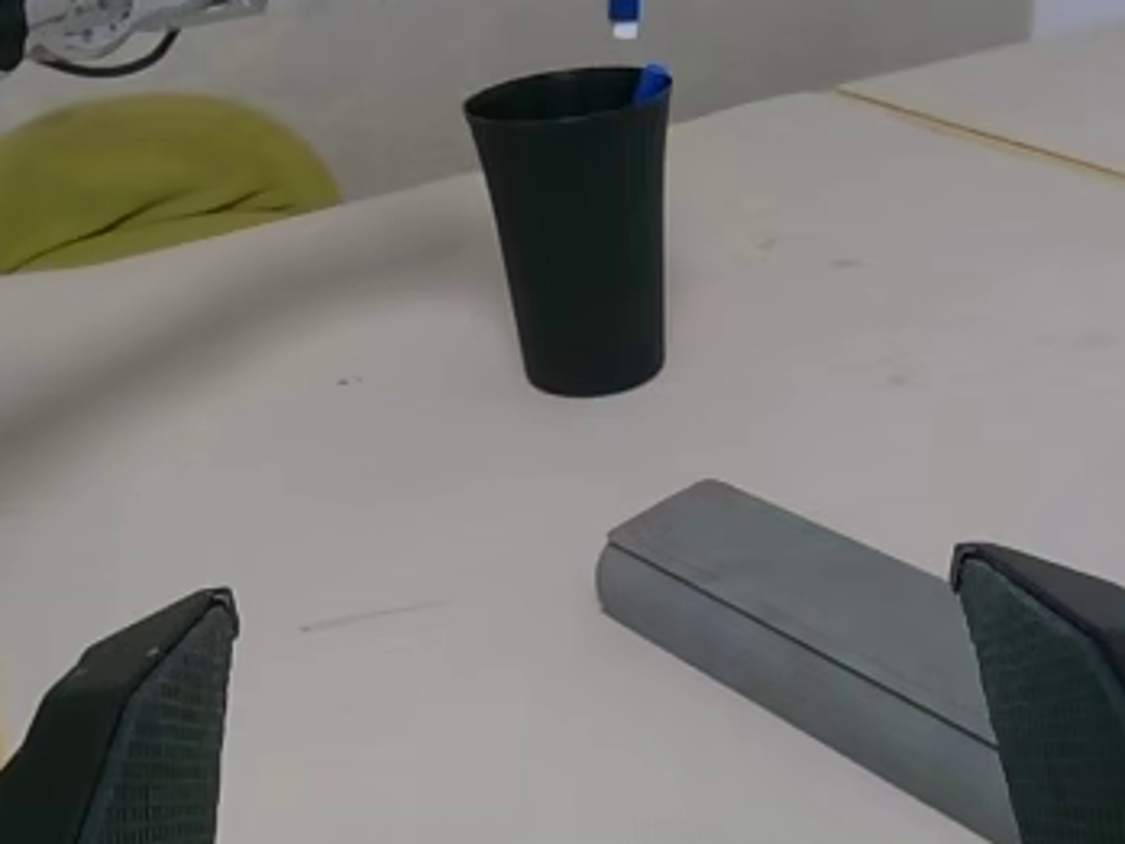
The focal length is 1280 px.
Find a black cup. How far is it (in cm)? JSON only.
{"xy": [570, 153], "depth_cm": 47.2}
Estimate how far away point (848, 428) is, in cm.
48.4
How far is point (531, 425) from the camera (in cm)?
52.2
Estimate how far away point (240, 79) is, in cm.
106.1
